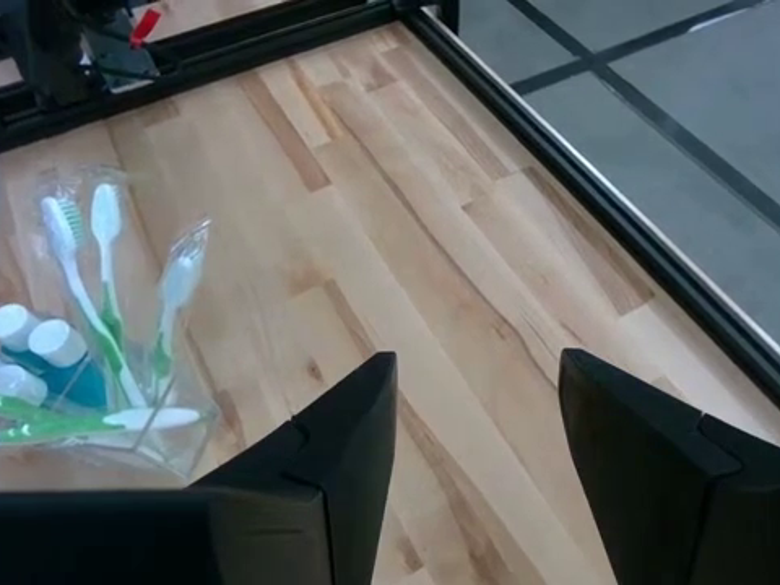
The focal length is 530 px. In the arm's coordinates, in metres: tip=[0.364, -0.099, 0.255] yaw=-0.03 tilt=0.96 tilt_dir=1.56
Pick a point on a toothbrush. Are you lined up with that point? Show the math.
Toothbrush: at (62, 220)
Going straight down, the gripper lands at: (468, 558)
Gap right in the picture ≈ -0.207 m
Gap up in the picture ≈ 0.136 m
Picture right, in the arm's axes = (cos(yaw), sin(yaw)) = (cos(-0.03), sin(-0.03)) = (1.000, -0.030)
Picture up, in the arm's axes = (-sin(yaw), cos(yaw)) = (0.030, 1.000)
Move = gap right * picture right + gap up * picture up = -0.207 * (1.000, -0.030) + 0.136 * (0.030, 1.000) = (-0.203, 0.142) m
Target = tip + move = (0.364, -0.099) + (-0.203, 0.142) = (0.161, 0.043) m
Distance to move = sqrt((-0.203)^2 + 0.142^2) = 0.248 m
Lined up (within 0.02 m)? 0.248 >= 0.02, so no
